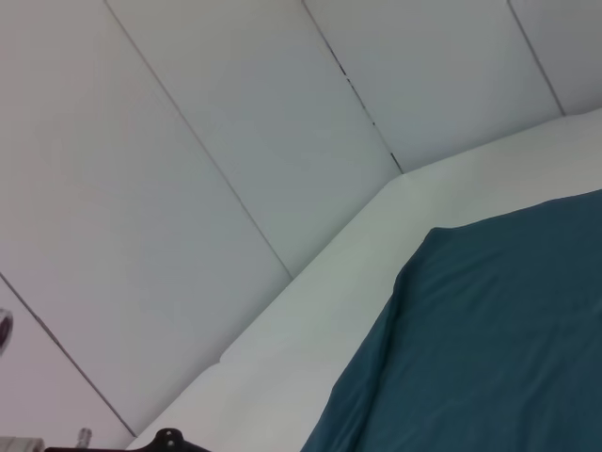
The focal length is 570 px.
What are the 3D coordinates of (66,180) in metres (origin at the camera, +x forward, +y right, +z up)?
(0.836, -0.349, 0.069)

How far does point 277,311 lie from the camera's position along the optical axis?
0.940 meters

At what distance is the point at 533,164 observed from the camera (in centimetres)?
84.8

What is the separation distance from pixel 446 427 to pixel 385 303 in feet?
0.899

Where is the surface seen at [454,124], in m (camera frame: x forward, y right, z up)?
(1.100, 0.286, 0.198)

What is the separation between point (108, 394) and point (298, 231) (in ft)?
1.432

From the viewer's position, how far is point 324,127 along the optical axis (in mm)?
1155

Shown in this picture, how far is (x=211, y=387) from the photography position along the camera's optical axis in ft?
2.706

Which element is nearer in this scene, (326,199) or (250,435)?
(250,435)

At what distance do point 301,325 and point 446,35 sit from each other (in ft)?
1.863

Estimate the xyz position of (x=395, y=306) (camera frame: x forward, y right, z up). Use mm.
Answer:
(677, 106, -94)

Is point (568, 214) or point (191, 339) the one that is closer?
point (568, 214)

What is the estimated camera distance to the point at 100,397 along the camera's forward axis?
82.4cm

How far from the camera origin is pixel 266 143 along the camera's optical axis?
1.065 m

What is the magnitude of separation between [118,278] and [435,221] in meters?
0.490

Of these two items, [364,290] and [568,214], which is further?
[364,290]

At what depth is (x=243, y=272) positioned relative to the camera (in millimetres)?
994

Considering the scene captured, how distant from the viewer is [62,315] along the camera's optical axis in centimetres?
80.9

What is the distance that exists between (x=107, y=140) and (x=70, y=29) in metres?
0.172

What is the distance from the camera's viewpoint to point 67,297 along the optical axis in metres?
0.816

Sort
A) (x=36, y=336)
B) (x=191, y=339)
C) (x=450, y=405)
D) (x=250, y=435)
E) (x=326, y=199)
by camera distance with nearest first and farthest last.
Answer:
(x=450, y=405)
(x=250, y=435)
(x=36, y=336)
(x=191, y=339)
(x=326, y=199)

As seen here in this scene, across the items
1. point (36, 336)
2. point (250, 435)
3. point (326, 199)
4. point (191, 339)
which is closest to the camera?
point (250, 435)

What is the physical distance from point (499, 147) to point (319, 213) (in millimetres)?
353
